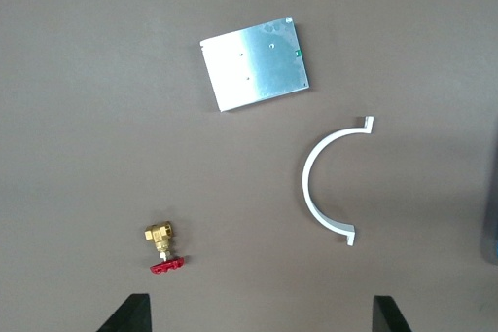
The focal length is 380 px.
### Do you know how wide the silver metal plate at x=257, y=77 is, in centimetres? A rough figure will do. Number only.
13

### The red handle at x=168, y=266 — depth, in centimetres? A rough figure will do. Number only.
58

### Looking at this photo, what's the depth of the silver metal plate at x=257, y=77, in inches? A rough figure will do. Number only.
21

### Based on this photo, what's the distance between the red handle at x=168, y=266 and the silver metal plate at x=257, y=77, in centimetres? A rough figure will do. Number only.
32

